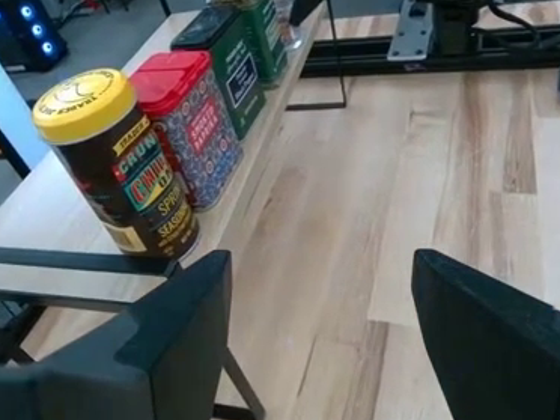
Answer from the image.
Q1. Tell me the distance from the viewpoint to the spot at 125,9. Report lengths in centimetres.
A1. 389.0 centimetres

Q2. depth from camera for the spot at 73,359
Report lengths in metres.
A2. 0.062 metres

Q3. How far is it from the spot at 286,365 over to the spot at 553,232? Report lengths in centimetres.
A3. 25.4 centimetres

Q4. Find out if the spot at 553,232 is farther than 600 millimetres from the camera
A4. nope

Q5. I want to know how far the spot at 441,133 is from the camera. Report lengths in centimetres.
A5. 54.8 centimetres

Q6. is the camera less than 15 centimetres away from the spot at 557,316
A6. yep

